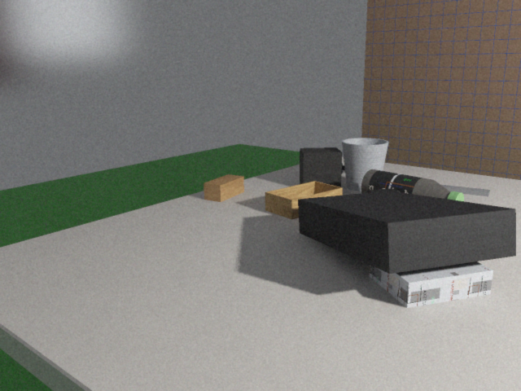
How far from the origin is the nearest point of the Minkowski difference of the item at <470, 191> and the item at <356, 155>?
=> approx. 10.2cm
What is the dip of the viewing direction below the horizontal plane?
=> approx. 15°
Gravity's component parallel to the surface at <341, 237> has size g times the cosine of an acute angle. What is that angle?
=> approx. 0°
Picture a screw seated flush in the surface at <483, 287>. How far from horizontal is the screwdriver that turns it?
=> approx. 0°
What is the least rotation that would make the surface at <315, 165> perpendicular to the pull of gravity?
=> approx. 90°
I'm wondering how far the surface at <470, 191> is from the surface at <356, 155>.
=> approx. 21.7cm
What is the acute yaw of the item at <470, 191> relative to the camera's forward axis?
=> approx. 60°
